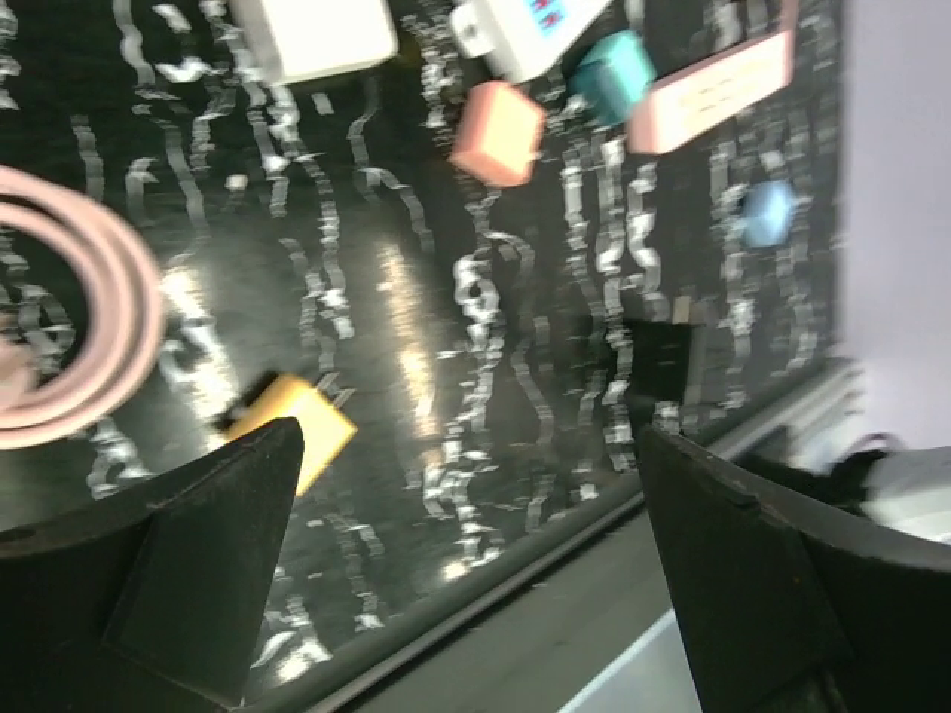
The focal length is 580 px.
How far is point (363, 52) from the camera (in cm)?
26.1
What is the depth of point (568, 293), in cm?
40.6
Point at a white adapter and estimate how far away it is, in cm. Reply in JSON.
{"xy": [315, 37], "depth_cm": 24.6}
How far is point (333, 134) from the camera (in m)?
0.288
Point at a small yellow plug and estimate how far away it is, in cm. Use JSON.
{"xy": [329, 430], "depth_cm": 27.8}
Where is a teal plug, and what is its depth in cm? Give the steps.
Location: (615, 75)
Endpoints: (589, 104), (643, 49)
Span in pixels = √((643 − 589)² + (104 − 49)²) = 77 px
True span ≈ 5.0 cm
Depth = focal length × true span / span in pixels = 580 × 5.0 / 77 = 37.7 cm
